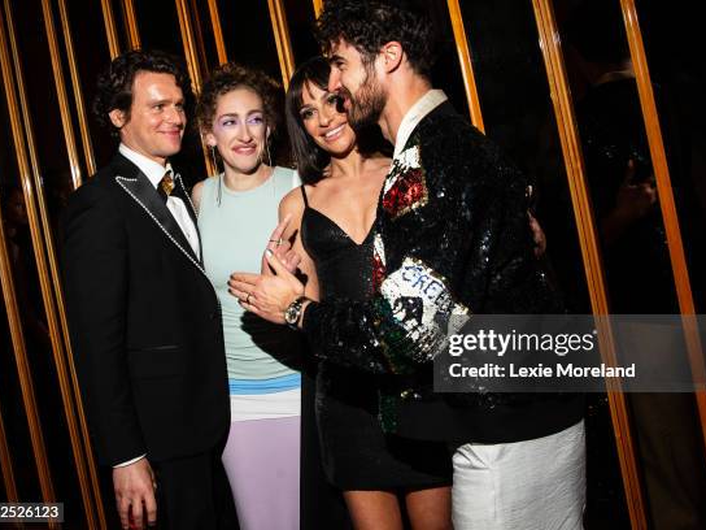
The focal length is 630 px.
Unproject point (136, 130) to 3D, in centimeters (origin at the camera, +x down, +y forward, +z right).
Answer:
(-39, 185, -63)

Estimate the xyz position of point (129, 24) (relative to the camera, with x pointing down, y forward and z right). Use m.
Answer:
(-0.90, 2.36, -0.84)

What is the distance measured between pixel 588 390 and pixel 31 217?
218cm

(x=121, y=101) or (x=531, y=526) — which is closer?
(x=531, y=526)

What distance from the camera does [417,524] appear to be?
1696 millimetres

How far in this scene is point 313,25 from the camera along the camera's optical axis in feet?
7.12

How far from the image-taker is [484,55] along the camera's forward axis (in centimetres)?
202

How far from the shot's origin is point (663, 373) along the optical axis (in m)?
1.91

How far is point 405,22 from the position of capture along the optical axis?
4.36ft

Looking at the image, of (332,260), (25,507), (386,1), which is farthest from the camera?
(25,507)

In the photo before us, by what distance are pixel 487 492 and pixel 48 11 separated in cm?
240

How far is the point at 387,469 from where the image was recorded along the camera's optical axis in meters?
1.65

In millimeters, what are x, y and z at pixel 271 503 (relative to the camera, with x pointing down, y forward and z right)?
(716, 1890, -244)

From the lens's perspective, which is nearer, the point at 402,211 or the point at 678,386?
the point at 402,211

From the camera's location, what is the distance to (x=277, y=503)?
1.89 metres

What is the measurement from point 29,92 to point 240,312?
5.15ft

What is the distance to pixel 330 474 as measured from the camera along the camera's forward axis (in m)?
1.71

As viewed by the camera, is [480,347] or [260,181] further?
[260,181]

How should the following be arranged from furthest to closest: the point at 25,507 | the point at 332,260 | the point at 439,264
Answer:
the point at 25,507 → the point at 332,260 → the point at 439,264

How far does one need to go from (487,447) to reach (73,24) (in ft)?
7.67

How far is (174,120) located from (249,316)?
2.04ft

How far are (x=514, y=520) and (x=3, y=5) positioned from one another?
8.93ft

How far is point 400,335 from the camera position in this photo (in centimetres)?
113
